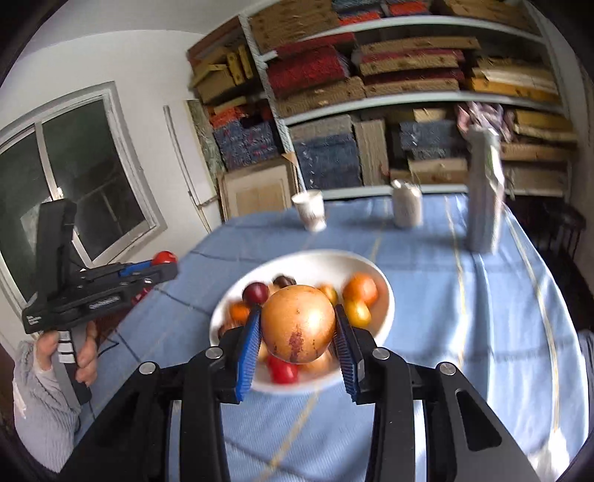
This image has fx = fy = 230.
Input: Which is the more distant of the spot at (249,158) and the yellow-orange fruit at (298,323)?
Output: The spot at (249,158) is the farther one.
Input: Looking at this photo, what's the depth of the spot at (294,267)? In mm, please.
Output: I'd estimate 407 mm.
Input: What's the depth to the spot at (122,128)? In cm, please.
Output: I'd say 98.3 cm.
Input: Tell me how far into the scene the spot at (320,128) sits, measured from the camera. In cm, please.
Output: I'd estimate 123.0 cm.
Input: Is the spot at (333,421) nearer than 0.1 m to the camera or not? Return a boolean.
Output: false
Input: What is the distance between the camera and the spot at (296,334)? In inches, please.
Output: About 3.9 in from the camera.
